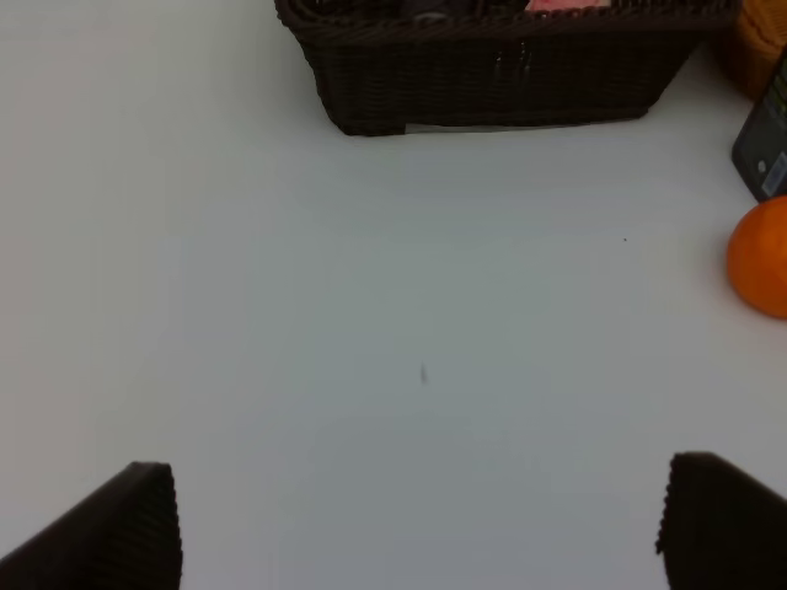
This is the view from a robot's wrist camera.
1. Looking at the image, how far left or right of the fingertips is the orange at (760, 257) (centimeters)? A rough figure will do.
From here, 21 centimeters right.
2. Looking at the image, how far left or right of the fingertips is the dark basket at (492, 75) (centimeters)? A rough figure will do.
From here, 6 centimeters right.
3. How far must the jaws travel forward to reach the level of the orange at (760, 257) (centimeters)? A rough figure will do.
About 31 centimeters, forward only.
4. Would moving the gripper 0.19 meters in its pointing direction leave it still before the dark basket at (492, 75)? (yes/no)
yes
